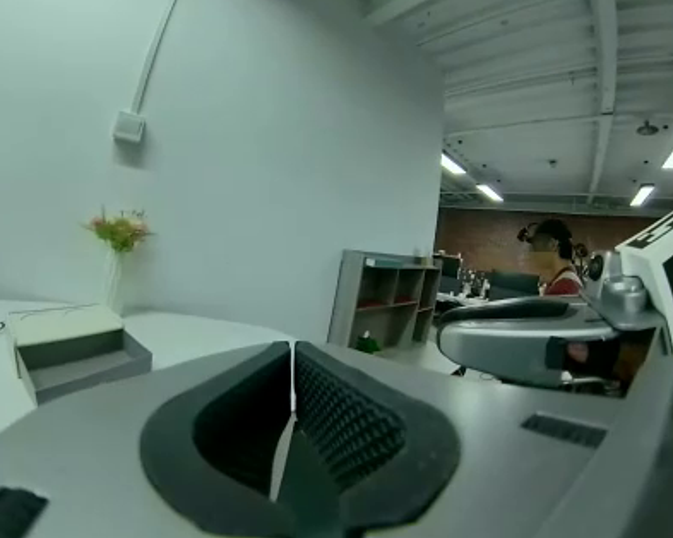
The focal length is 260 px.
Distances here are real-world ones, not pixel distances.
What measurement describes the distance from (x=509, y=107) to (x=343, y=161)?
2176mm

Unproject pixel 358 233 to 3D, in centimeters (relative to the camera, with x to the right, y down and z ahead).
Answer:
(11.8, -18.0, 134.7)

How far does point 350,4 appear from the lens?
38.86 inches

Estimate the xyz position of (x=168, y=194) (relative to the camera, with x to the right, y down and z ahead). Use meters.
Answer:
(-0.539, -0.226, 0.696)

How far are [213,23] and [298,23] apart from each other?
0.427 meters

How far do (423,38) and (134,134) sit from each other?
196.1 centimetres

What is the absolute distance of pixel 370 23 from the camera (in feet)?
3.645

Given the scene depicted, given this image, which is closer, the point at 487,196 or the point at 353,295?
the point at 353,295

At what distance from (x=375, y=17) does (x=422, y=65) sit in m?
0.599

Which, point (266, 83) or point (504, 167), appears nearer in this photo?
point (266, 83)

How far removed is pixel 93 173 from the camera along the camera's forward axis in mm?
520

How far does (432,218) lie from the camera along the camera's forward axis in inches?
73.63

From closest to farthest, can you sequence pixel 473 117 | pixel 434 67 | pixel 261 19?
1. pixel 261 19
2. pixel 434 67
3. pixel 473 117

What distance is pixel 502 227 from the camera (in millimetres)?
4712

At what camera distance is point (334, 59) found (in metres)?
1.005

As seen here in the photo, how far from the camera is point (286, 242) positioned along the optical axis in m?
1.057

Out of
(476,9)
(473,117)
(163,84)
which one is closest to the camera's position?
(163,84)

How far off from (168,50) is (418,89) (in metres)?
1.592

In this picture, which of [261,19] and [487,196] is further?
[487,196]

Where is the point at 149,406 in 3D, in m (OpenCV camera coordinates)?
(-0.049, 0.041, 0.059)

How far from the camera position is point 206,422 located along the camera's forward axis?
64 millimetres

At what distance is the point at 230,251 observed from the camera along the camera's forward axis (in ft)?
2.940

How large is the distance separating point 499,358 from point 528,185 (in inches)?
219.14
